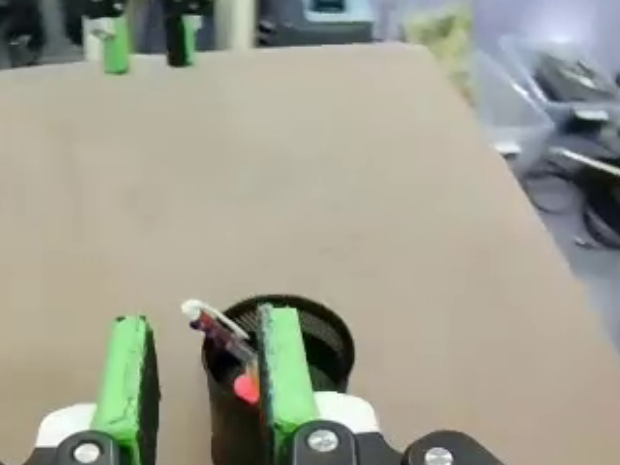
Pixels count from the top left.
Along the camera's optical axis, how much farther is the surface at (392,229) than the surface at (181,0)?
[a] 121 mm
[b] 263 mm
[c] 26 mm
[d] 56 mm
[a]
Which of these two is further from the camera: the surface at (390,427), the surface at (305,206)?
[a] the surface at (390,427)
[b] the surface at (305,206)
[b]
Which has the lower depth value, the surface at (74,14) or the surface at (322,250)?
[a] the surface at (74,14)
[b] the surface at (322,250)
[b]
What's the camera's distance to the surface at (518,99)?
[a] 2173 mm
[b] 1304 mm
[a]
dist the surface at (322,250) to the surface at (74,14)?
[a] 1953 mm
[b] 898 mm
[a]
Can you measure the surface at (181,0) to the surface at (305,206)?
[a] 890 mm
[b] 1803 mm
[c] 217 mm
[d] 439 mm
[c]
